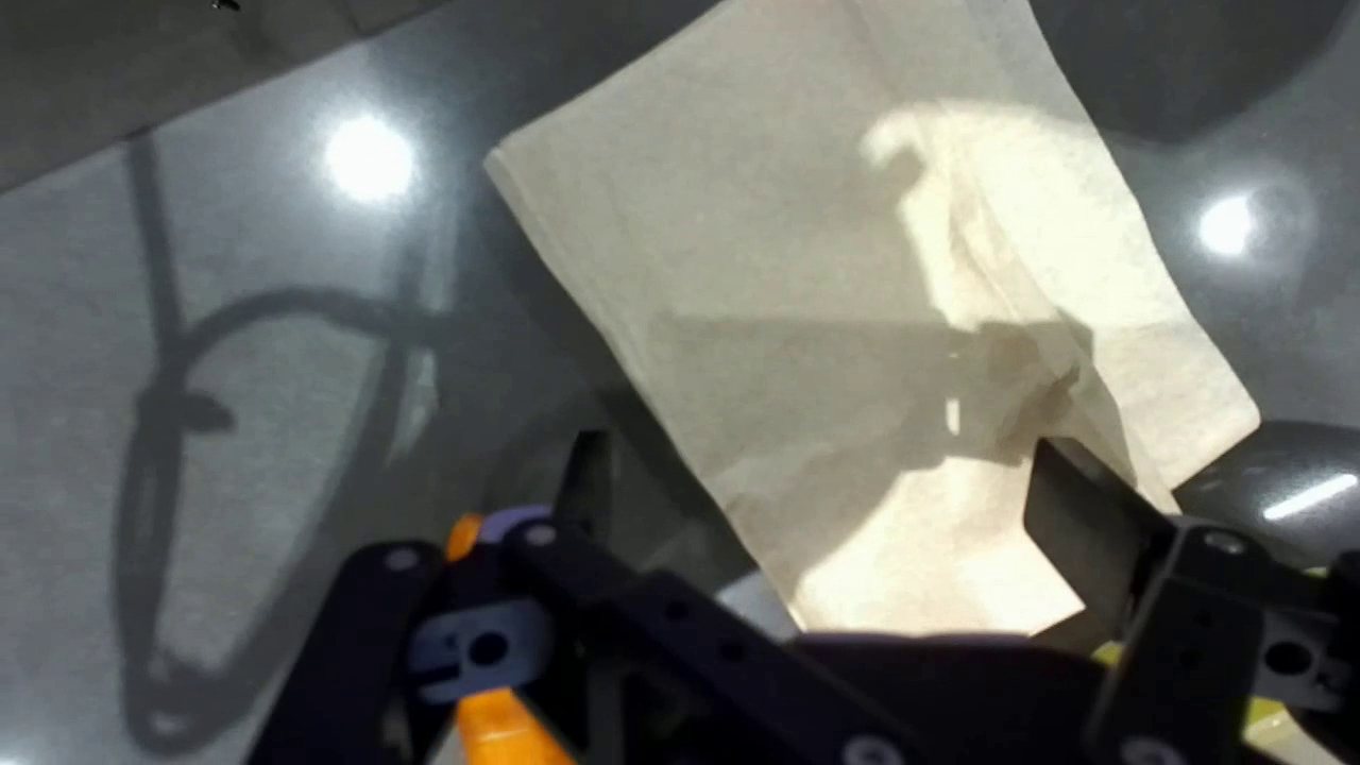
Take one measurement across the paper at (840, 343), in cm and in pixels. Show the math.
Physical size ≈ 12.8 cm
Edges: (674, 448), (1118, 170)
Size in the image = sqrt((1118 - 674)^2 + (448 - 170)^2) = 524 px
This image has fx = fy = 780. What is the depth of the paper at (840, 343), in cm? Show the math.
Distance from the camera = focal length * physical size / size in the image = 780 * 12.8 / 524 = 19.1 cm
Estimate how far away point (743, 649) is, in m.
0.085
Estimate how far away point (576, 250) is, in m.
0.185
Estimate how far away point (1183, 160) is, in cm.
19.3
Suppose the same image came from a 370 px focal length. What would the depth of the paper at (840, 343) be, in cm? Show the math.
Distance from the camera = focal length * physical size / size in the image = 370 * 12.8 / 524 = 9.0 cm
